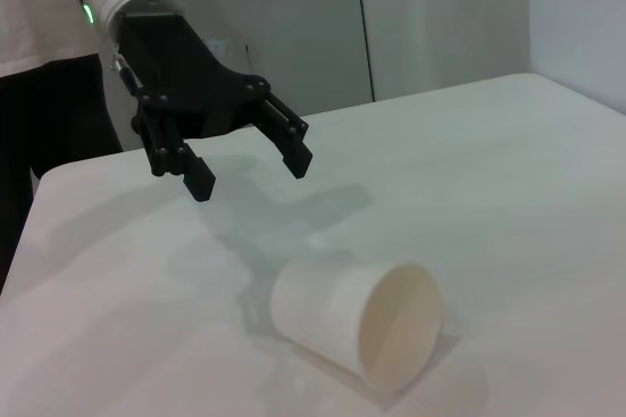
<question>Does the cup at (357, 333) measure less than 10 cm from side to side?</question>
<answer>Yes.</answer>
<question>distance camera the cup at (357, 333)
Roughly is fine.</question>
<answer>About 0.39 m.</answer>
